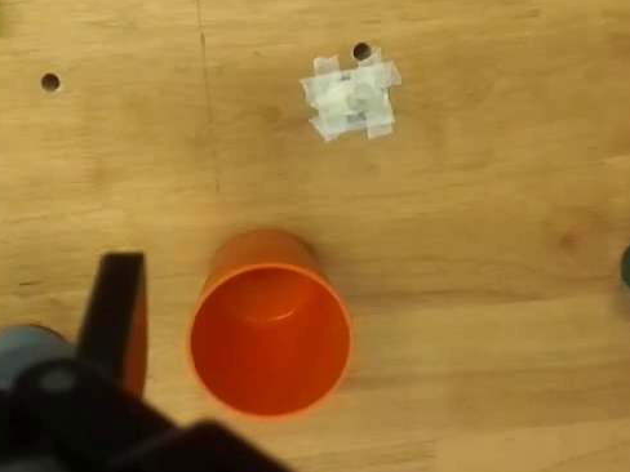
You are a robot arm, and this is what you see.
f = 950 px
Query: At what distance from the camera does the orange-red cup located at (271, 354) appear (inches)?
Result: Looks like 19.6 inches.
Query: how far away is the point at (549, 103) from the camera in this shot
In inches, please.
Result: Maybe 19.6 inches.
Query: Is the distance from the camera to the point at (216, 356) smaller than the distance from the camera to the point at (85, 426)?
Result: no
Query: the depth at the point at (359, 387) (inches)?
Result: 21.3 inches, roughly.
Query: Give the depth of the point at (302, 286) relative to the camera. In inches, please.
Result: Somewhere near 20.3 inches.
